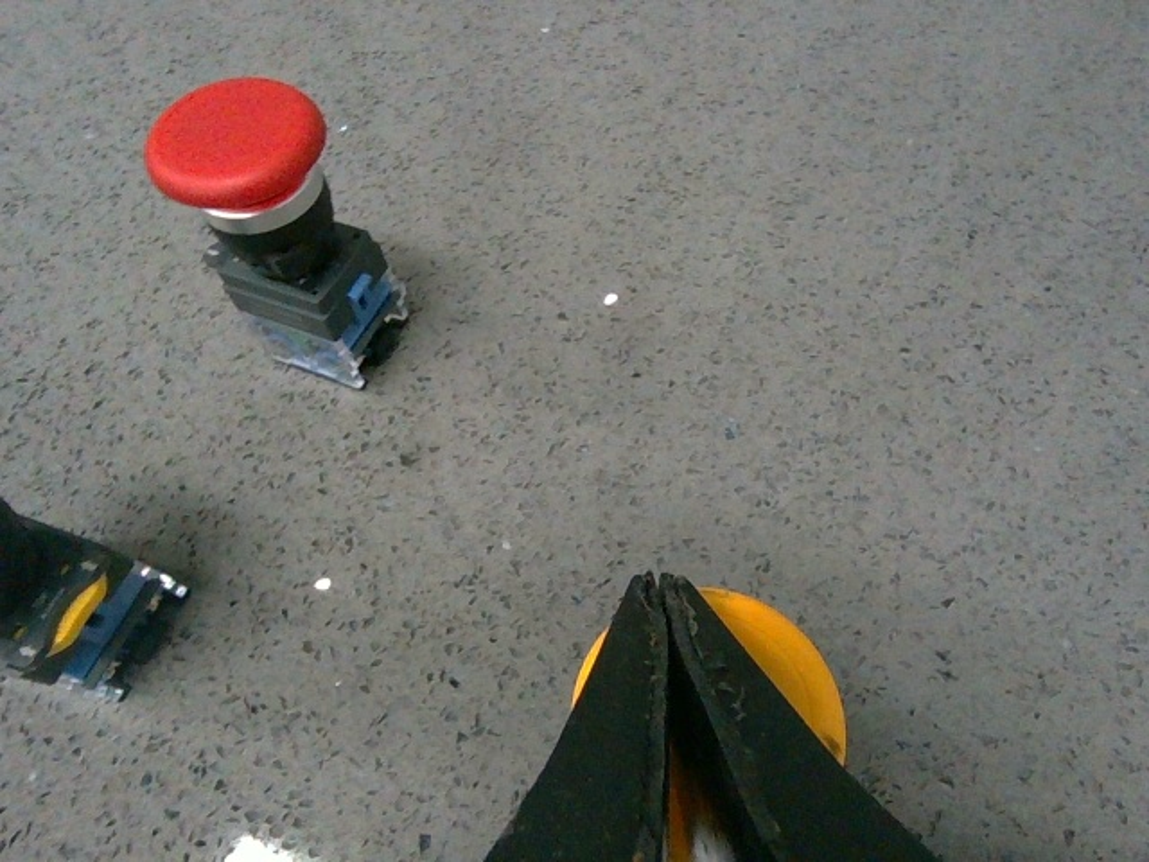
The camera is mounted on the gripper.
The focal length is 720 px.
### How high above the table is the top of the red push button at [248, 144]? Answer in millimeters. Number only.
76

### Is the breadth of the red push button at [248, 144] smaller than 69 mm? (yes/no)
yes

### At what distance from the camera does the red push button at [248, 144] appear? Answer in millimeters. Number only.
154

